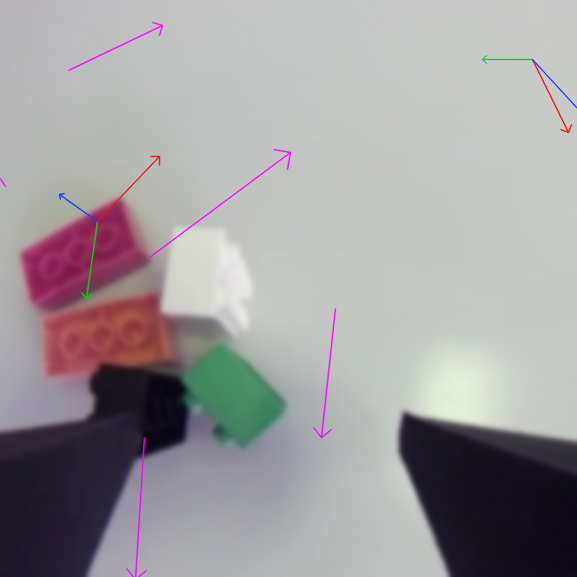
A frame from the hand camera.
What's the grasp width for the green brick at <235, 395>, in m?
0.021m
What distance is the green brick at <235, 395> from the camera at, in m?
0.135m
